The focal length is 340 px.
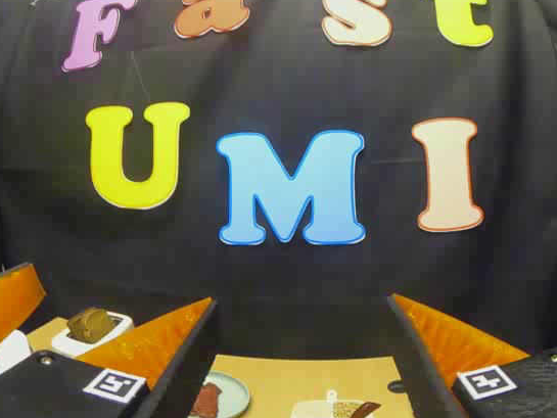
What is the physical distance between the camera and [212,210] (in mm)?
811

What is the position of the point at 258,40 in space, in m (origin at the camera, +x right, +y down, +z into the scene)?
(-0.062, -0.511, 0.778)

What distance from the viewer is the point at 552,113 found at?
64.0 centimetres

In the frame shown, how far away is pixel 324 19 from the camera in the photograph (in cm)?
76.1

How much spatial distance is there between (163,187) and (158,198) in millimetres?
35

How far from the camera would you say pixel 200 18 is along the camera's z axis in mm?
782

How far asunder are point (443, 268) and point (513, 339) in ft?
1.160

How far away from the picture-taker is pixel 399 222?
759 mm

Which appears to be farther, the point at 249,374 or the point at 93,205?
the point at 93,205

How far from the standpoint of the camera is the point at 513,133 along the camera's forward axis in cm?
69.4

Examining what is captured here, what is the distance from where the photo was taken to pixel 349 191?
2.525 ft

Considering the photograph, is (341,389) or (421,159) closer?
(341,389)

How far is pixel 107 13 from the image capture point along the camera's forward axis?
0.778 metres

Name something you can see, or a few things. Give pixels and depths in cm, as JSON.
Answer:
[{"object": "table", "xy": [277, 382], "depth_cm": 68.2}]

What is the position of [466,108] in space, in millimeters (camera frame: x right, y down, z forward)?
(494, -284, 722)

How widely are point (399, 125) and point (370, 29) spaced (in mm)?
328

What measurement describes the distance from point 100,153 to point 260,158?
17.91 inches
